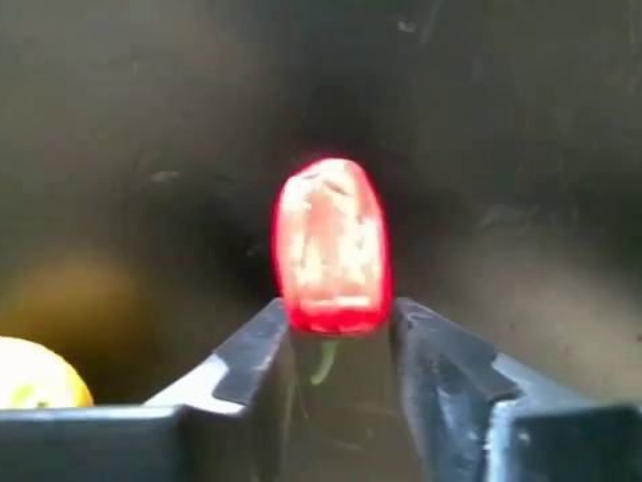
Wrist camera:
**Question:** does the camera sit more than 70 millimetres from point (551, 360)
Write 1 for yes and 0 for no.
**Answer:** 1

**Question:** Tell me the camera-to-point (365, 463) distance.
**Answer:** 134 millimetres

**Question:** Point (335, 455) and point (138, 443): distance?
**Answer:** 113 millimetres

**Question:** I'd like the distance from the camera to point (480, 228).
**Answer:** 112 millimetres

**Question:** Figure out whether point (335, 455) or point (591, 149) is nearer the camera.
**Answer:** point (591, 149)

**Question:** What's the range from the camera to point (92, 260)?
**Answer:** 112 millimetres

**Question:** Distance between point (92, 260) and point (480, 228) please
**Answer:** 101 millimetres

